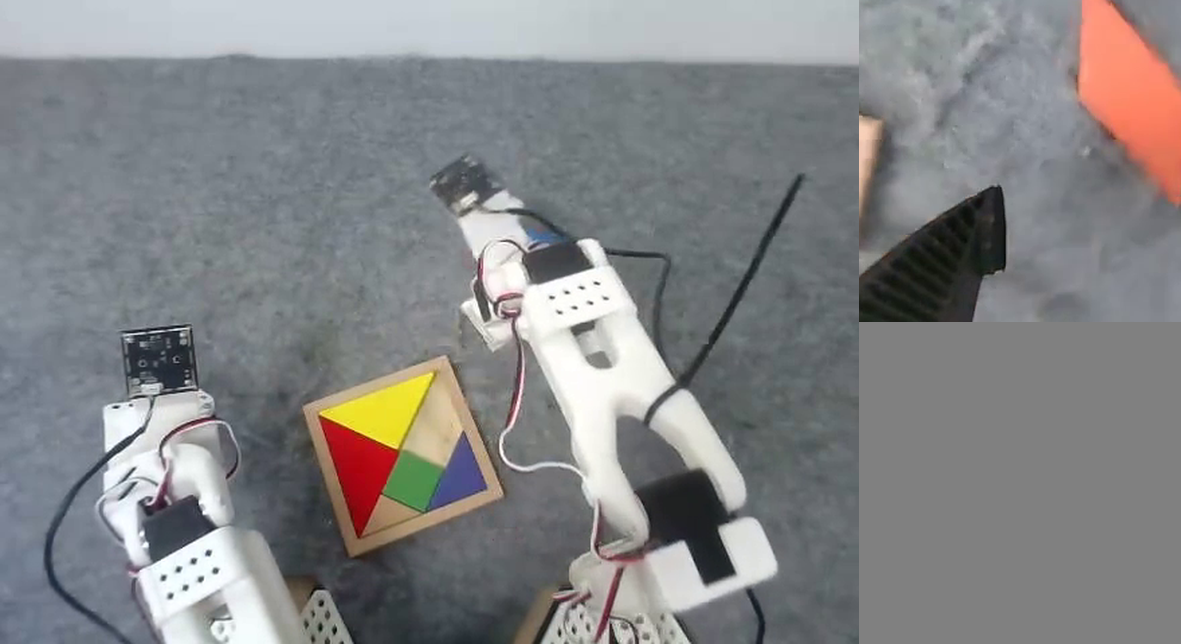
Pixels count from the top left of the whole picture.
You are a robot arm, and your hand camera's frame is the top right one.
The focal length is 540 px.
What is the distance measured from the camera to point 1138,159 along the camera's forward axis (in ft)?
0.574

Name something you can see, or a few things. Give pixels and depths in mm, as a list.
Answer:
- orange parallelogram (1136, 89): 169 mm

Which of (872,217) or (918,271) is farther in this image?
(872,217)

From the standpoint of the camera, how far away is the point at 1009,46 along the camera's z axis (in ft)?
0.554

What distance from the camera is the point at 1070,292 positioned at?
0.624 ft

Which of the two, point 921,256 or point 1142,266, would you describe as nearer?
point 921,256

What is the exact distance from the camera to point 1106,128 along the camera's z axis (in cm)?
17.3

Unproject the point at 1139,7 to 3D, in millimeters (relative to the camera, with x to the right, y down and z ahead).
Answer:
(38, -49, 169)

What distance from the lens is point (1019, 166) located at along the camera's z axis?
178mm

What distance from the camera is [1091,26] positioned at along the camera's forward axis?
16.4 cm

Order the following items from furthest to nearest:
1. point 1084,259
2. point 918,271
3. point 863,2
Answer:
1. point 1084,259
2. point 863,2
3. point 918,271

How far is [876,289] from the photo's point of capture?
97mm

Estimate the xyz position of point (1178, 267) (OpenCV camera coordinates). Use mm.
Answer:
(55, 37, 190)

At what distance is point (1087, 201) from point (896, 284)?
95 millimetres

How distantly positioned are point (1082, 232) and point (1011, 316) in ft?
0.125

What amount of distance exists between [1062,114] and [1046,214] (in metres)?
0.034

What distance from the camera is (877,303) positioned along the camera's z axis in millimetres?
94

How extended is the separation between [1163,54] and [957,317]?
0.111 metres
